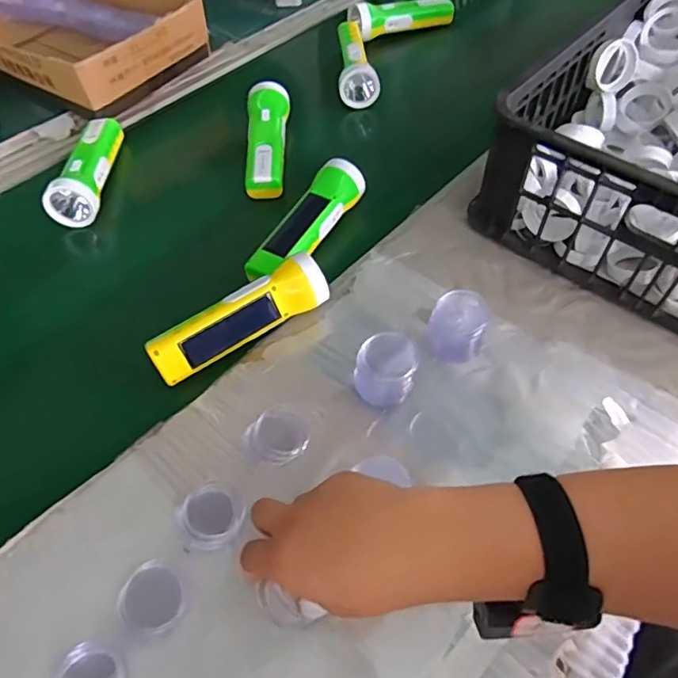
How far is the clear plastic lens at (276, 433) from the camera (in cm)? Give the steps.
Edges: (243, 437), (309, 437)
True size ≈ 5.4 cm
Size in the image = 309 - 243 = 66 px
Focal length ≈ 550 px
Distance from the camera = focal length * true size / size in the image = 550 * 5.4 / 66 = 45.0 cm
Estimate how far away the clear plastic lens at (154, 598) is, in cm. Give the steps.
Edges: (151, 561), (151, 635)
True size ≈ 5.0 cm
Size in the image = 635 - 561 = 74 px
Distance from the camera = focal length * true size / size in the image = 550 * 5.0 / 74 = 37.2 cm
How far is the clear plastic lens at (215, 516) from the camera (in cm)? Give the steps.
Edges: (176, 516), (246, 516)
True size ≈ 5.1 cm
Size in the image = 246 - 176 = 70 px
Distance from the camera = focal length * true size / size in the image = 550 * 5.1 / 70 = 40.1 cm
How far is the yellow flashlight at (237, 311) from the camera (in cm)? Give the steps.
Edges: (156, 369), (321, 272)
True size ≈ 17.3 cm
Size in the image = sqrt((321 - 156)^2 + (369 - 272)^2) = 191 px
Distance from the camera = focal length * true size / size in the image = 550 * 17.3 / 191 = 49.8 cm
